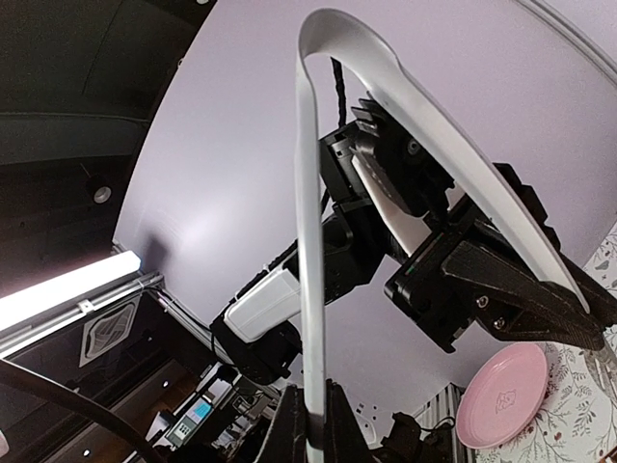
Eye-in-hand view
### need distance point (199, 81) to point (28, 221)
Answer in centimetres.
236.3 cm.

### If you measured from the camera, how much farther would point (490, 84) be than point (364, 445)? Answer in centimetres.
43.9 cm.

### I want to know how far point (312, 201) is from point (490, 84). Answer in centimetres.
59.5 cm.

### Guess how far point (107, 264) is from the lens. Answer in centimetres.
65.1 cm.

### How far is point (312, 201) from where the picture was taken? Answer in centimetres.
7.9 cm.

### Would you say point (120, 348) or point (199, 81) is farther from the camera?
Point (120, 348).

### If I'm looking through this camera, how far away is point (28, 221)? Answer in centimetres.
193.8 cm.

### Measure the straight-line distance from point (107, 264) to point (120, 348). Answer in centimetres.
426.1 cm.

